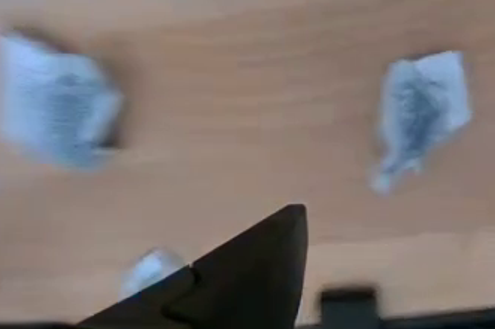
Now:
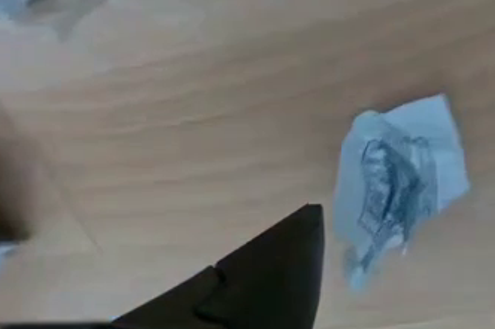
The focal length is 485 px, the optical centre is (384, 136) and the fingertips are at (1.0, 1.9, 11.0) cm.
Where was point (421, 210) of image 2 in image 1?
[436, 133]
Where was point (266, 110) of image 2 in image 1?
[330, 54]
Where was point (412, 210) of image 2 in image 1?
[430, 132]
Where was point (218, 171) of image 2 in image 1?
[286, 99]
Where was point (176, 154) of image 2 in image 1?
[258, 83]
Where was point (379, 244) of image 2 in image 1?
[402, 160]
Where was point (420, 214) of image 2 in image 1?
[435, 136]
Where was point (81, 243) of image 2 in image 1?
[169, 152]
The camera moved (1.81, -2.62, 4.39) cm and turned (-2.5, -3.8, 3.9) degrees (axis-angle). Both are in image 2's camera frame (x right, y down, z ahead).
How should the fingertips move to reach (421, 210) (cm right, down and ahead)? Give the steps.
Same point in image 1: (436, 133)
Lens distortion: small
Without the rotation = (436, 133) rotated by (2.5, 3.8, -3.9) degrees = (468, 107)
Shift in y = 107 - 210 = -103 px
Pixels from centre = 107 - 136 = -29 px
Depth = (focal length · move down - pixels from centre · move ahead) / shift = (485 · (-2.62) - (-29) · 4.39) / (-103) = (-1270.7 - (-127.31)) / (-103) = -1143.39 / (-103) = 11.1 cm
Right of the camera = (x - centre x) · depth / focal length = (421 - 384) · 11.1 / 485 = 0.8 cm
Down from the camera = (y - centre y) · depth / focal length = (210 - 136) · 11.1 / 485 = 1.7 cm
Offset = (right, down, depth) - fingertips = (0.8, 1.7, 11.1) - (1.0, 1.9, 11.0) = (-0.2, -0.2, 0.1) cm
Between the fingers? yes
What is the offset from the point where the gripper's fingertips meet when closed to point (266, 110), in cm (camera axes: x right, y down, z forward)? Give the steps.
Same point in image 1: (330, 54)
Lens distortion: small
Without the rotation = (330, 54) rotated by (2.5, 3.8, -3.9) degrees = (356, 35)
Shift in x = 356 - 266 = 90 px
Pixels from centre = 356 - 384 = -28 px
Depth = (focal length · move right - pixels from centre · move ahead) / shift = (485 · 1.81 - (-28) · 4.39) / 90 = (877.85 - (-122.92)) / 90 = 1000.77 / 90 = 11.1 cm
Right of the camera = (x - centre x) · depth / focal length = (266 - 384) · 11.1 / 485 = -2.7 cm
Down from the camera = (y - centre y) · depth / focal length = (110 - 136) · 11.1 / 485 = -0.6 cm
Offset = (right, down, depth) - fingertips = (-2.7, -0.6, 11.1) - (1.0, 1.9, 11.0) = (-3.7, -2.5, 0.1) cm
Between the fingers? no
